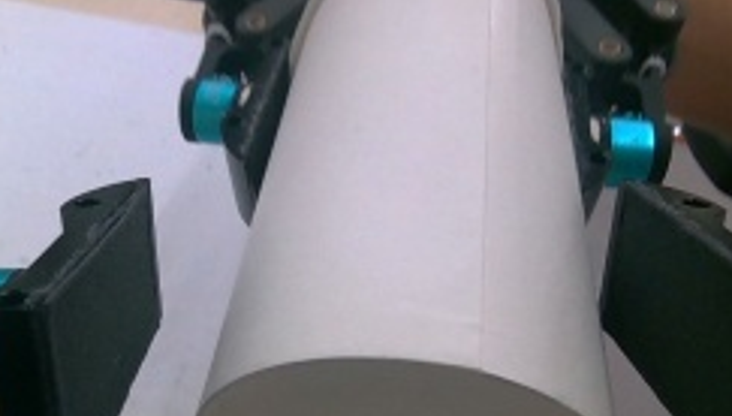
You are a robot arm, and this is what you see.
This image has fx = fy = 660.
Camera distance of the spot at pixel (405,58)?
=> 11.7 cm
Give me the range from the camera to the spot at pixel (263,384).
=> 7.0 cm
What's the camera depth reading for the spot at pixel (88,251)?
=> 7.8 cm
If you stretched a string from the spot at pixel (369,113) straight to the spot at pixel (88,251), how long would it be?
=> 5.1 cm
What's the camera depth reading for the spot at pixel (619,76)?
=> 14.8 cm
